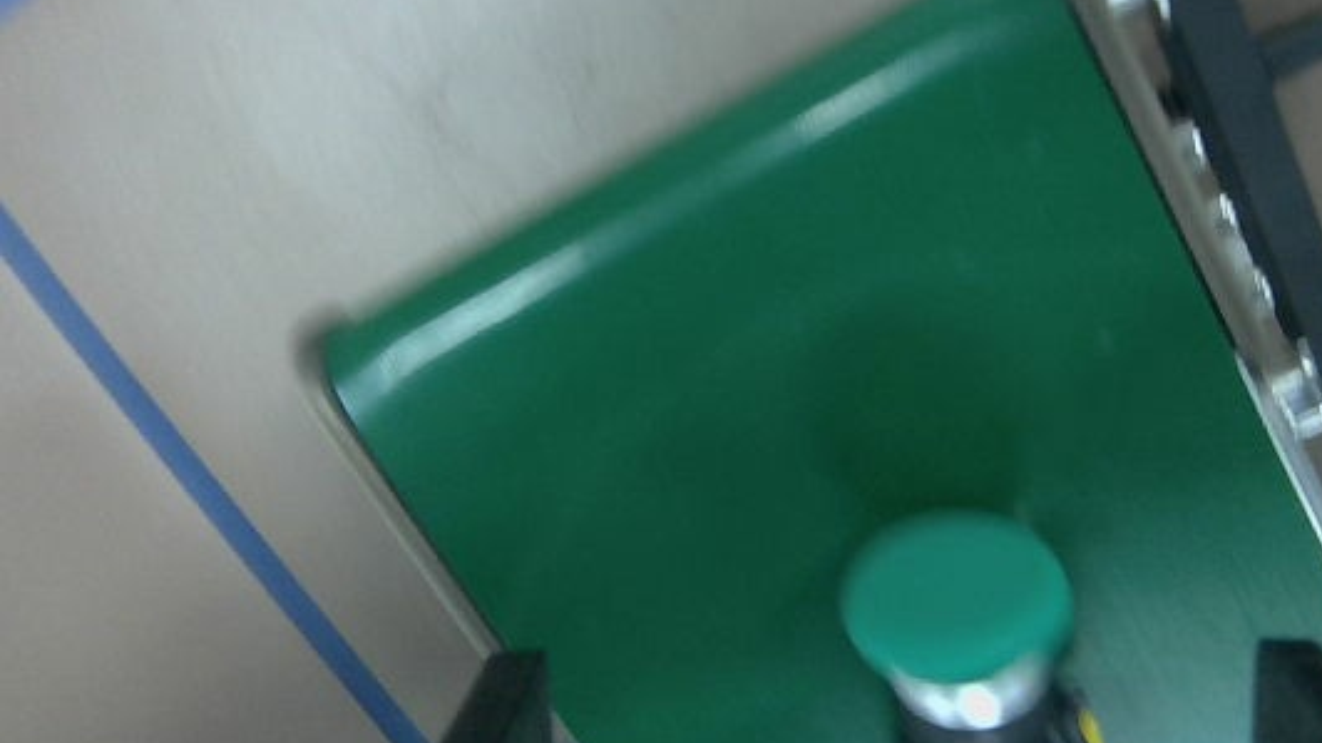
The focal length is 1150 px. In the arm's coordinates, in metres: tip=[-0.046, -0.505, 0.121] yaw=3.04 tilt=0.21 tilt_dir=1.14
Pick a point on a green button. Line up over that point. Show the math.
Green button: at (957, 595)
Spot straight below the gripper: (888, 469)
Gap right in the image ≈ 0.012 m
Gap up in the image ≈ -0.021 m
Image right, in the arm's axes = (cos(yaw), sin(yaw)) = (cos(3.04), sin(3.04)) = (-0.995, 0.101)
Image up, in the arm's axes = (-sin(yaw), cos(yaw)) = (-0.101, -0.995)
Move = gap right × image right + gap up × image up = 0.012 × (-0.995, 0.101) + (-0.021) × (-0.101, -0.995) = (-0.010, 0.022) m
New position = tip + move = (-0.046, -0.505) + (-0.010, 0.022) = (-0.056, -0.483) m
Distance to move = √((-0.010)² + 0.022²) = 0.024 m
Lined up before moving (within 0.02 m)? 0.024 ≥ 0.02, so no
